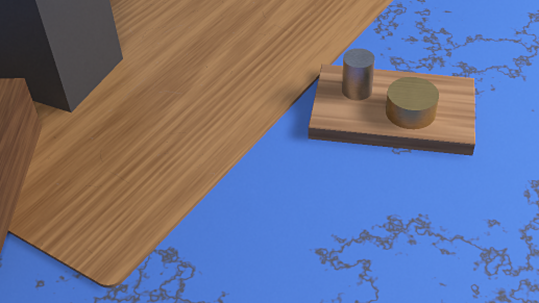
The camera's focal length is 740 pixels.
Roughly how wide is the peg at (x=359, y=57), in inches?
Around 0.8 in

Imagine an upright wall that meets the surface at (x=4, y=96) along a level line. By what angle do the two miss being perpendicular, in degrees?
Around 0°

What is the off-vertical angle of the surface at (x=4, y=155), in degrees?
Around 0°

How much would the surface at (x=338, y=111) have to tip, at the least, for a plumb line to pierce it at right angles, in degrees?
Around 0°

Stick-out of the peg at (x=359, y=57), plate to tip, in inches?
Around 1.1 in

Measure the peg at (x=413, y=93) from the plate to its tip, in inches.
Around 0.6 in

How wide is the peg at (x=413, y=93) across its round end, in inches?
Around 1.3 in

